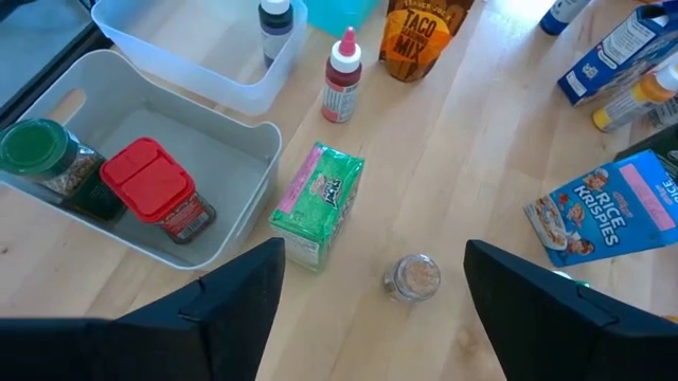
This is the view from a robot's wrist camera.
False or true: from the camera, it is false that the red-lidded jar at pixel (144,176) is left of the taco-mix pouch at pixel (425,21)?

False

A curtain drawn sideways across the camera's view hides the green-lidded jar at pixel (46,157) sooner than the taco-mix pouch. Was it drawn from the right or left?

Left

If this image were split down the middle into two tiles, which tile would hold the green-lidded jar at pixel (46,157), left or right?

Left

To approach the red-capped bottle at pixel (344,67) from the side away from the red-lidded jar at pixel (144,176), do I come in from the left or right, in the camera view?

Right

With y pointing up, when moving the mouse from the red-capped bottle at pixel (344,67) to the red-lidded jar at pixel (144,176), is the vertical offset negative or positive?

Negative

